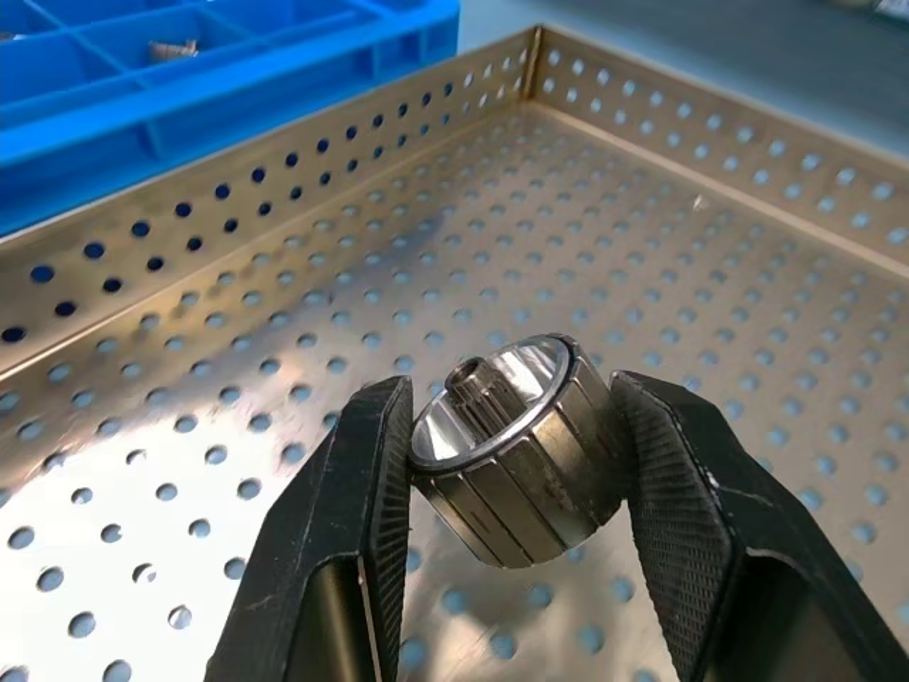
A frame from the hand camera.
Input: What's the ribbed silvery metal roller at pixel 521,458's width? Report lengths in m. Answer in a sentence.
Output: Width-wise, the ribbed silvery metal roller at pixel 521,458 comes in at 0.034 m.
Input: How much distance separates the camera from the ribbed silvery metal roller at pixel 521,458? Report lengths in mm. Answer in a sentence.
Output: The estimated depth of the ribbed silvery metal roller at pixel 521,458 from the camera is 84 mm.
